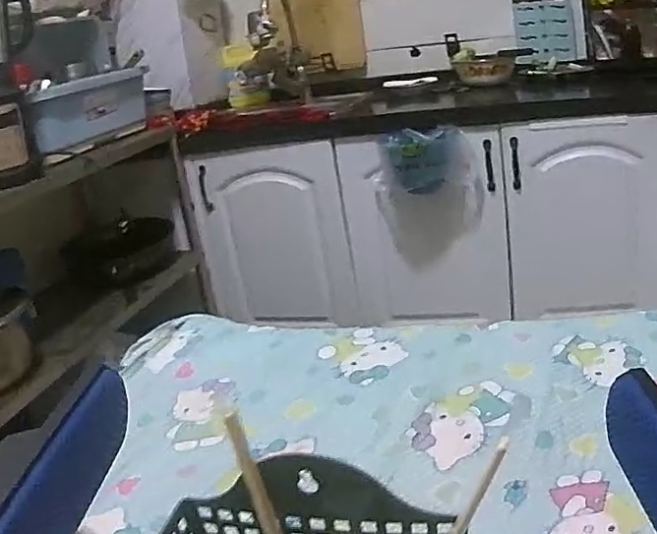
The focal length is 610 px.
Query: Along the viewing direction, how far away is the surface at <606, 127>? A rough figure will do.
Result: ~127cm
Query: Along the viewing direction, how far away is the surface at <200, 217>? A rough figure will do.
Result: ~166cm
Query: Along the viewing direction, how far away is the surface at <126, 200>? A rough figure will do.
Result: ~169cm
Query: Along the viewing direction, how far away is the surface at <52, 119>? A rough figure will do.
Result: ~121cm
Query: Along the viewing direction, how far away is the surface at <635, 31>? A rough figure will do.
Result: ~152cm
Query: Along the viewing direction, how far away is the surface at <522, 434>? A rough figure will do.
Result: ~53cm
